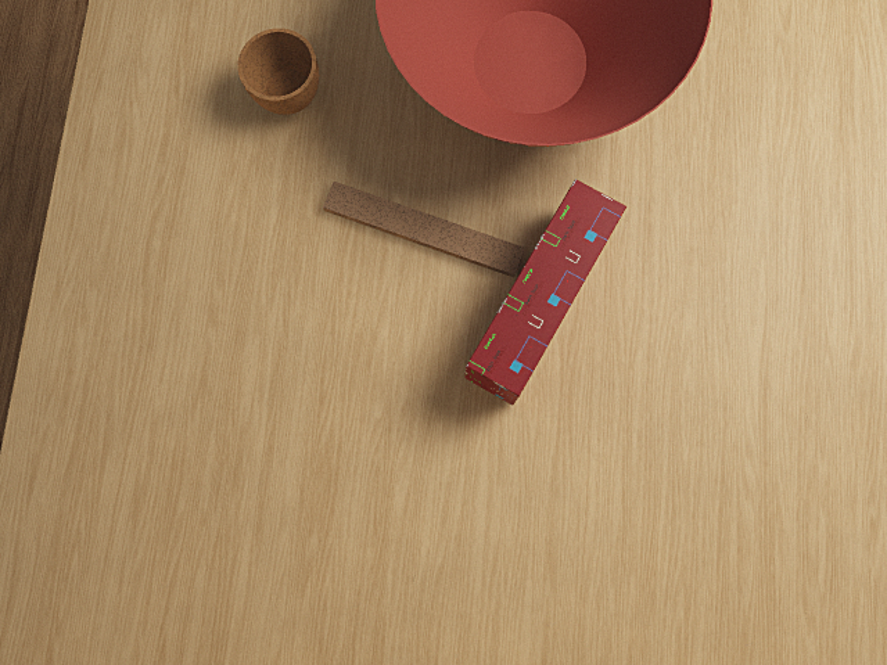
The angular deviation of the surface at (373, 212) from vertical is 90°.
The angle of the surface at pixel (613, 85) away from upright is 40°.
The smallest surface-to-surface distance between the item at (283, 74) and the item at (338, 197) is 6.8 cm.
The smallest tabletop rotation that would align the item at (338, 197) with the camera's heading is 66°.
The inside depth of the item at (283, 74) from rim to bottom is 4.3 cm.
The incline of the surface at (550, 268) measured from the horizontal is 0°.
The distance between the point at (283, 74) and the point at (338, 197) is 12.9 cm.
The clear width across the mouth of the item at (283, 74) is 5.9 cm.
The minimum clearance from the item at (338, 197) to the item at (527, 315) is 0.7 cm.
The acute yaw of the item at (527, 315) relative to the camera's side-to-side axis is 60°.
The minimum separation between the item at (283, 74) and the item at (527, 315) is 23.1 cm.
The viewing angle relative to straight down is 11°.
